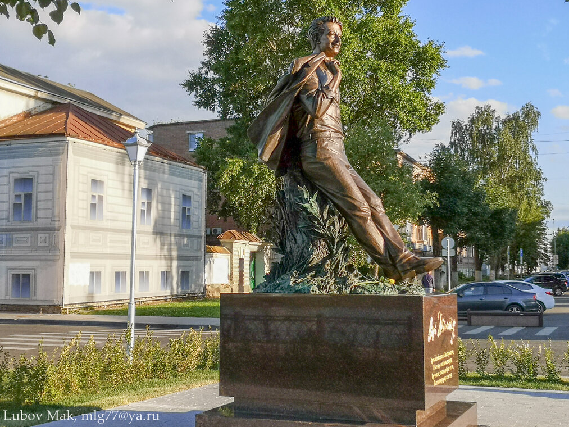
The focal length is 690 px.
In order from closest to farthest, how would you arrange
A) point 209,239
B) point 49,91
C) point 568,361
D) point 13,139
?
1. point 568,361
2. point 13,139
3. point 49,91
4. point 209,239

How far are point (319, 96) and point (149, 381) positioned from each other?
553cm

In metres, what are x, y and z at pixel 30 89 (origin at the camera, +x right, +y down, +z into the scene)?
(-11.63, -5.70, 31.22)

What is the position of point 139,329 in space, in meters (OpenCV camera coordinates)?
(-4.41, 3.51, 20.82)

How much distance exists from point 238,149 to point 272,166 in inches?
1044

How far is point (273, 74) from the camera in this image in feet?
106

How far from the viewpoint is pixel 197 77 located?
130ft

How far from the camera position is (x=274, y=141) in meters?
7.26

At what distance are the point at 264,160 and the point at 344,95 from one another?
25503 millimetres

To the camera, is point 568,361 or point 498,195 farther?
point 498,195

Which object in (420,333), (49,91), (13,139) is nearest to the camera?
(420,333)

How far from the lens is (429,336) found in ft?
20.1

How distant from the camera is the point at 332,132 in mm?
7272

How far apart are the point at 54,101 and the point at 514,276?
192 ft

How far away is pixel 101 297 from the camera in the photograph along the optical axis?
28907mm

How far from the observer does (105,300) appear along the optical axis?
2912cm

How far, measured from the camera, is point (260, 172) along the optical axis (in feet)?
99.7

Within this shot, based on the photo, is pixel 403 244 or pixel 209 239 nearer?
pixel 403 244

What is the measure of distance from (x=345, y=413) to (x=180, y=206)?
2933cm

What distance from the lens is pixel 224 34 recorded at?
37037 mm

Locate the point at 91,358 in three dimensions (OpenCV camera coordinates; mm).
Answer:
(-2744, 2068, 9785)

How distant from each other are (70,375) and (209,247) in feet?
92.3

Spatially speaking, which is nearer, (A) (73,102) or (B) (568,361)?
(B) (568,361)
